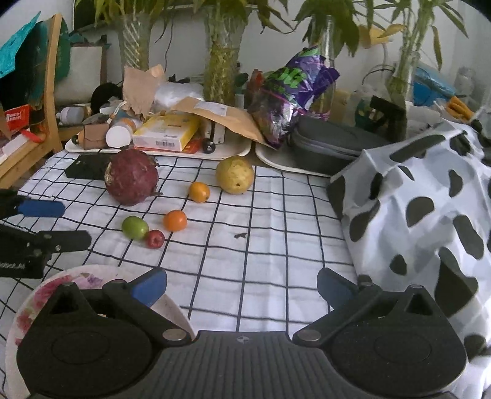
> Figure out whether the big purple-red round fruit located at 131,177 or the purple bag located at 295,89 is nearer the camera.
The big purple-red round fruit
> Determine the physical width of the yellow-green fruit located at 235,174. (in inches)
2.1 in
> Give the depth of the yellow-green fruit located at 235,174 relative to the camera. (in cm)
30.4 cm
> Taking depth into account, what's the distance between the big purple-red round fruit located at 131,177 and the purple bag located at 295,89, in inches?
12.4 in
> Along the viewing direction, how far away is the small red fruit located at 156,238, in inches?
9.7 in
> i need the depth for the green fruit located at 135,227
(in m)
0.247 m
